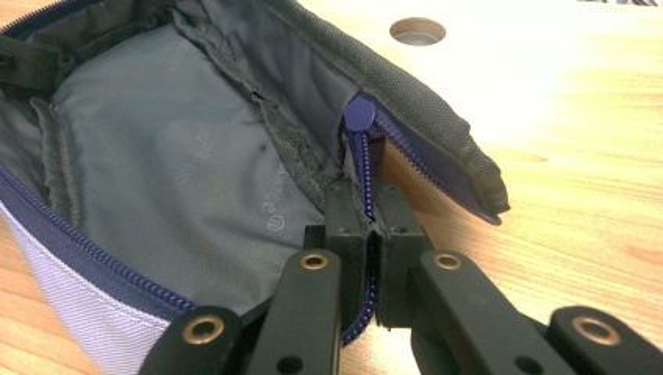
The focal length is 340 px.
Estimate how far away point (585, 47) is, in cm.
27.5
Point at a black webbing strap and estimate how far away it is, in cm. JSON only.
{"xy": [28, 63], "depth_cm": 18.3}
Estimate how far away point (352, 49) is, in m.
0.091
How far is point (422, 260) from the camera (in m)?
0.070
